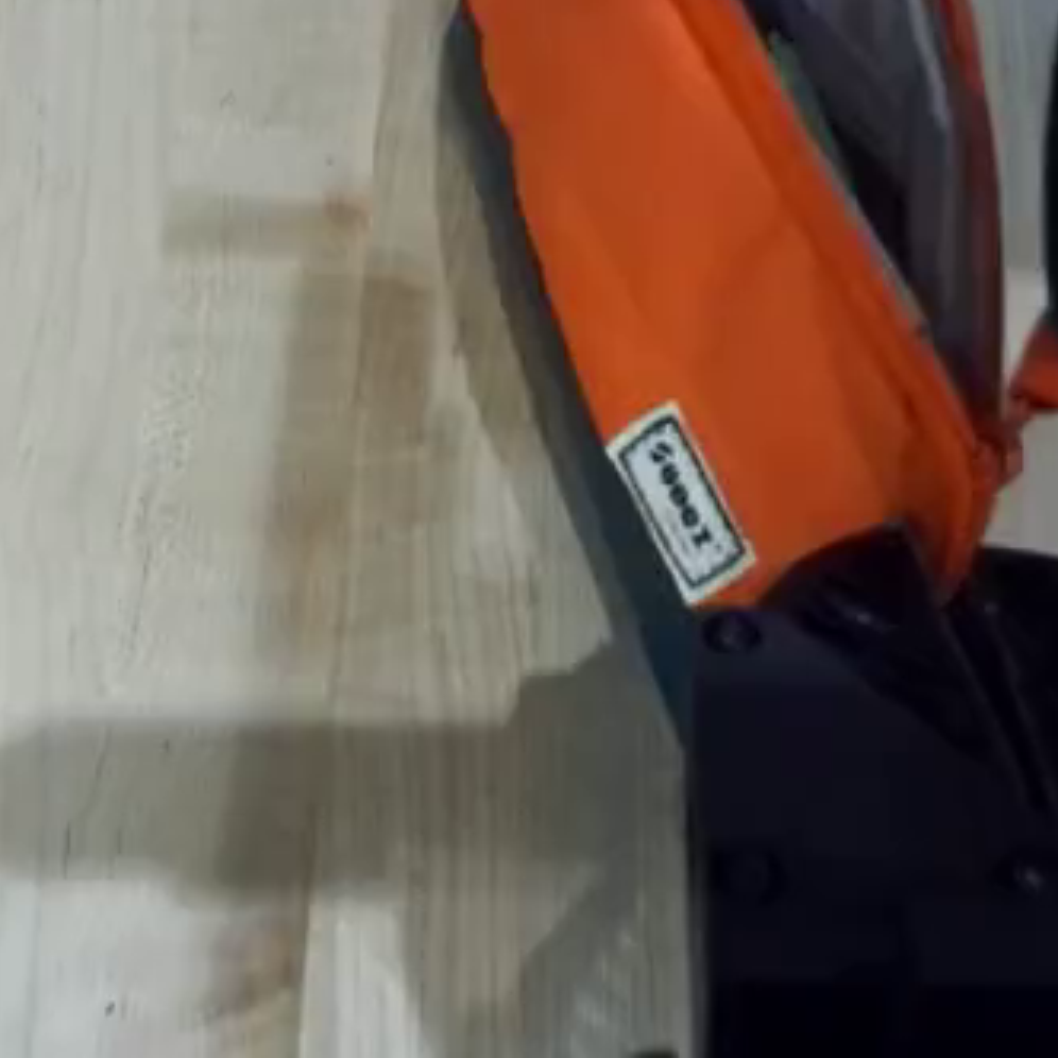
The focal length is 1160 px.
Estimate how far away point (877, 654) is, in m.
0.155
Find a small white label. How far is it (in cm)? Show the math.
Location: (661, 463)
Edges: (638, 421), (724, 585)
Apparent size = √((724 - 638)² + (585 - 421)²) = 185 px
Real size ≈ 3.4 cm
Distance from the camera = focal length × real size / apparent size = 1160 × 3.4 / 185 = 21.3 cm
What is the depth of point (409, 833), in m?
0.250
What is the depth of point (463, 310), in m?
0.287
